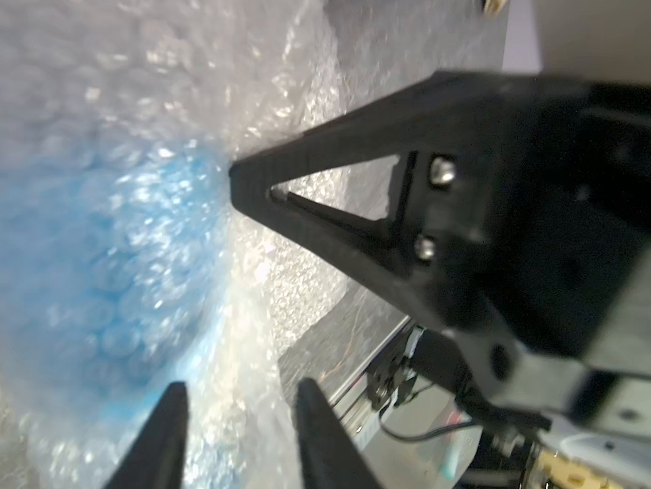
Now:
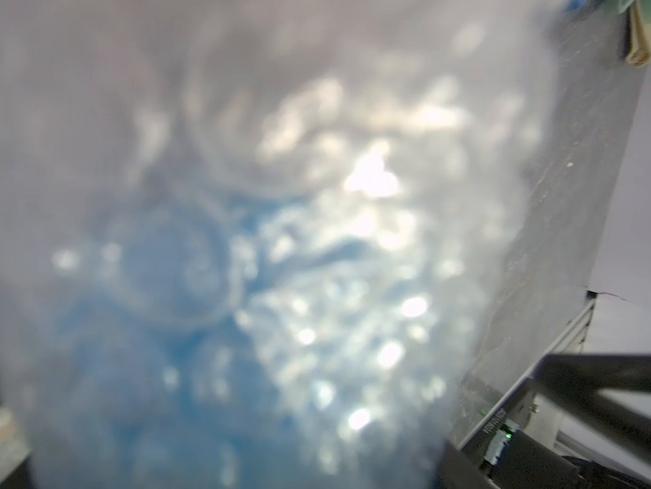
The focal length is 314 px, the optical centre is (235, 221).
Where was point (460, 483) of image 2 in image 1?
on the gripper
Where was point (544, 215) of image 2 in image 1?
hidden
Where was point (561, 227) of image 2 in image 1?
hidden
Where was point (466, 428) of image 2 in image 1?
[384, 327]
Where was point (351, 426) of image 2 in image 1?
moved
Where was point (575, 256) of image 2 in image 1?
hidden
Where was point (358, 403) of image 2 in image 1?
moved
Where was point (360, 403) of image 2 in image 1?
moved
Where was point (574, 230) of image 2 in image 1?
hidden
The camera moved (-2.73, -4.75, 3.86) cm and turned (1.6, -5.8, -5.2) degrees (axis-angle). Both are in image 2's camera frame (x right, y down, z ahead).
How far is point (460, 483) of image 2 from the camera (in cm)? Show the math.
Match in image 1: it moves with the camera, so can't triangulate
Depth ≈ 6.0 cm
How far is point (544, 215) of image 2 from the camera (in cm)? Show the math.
Match in image 1: hidden, so can't triangulate
Depth ≈ 28.1 cm
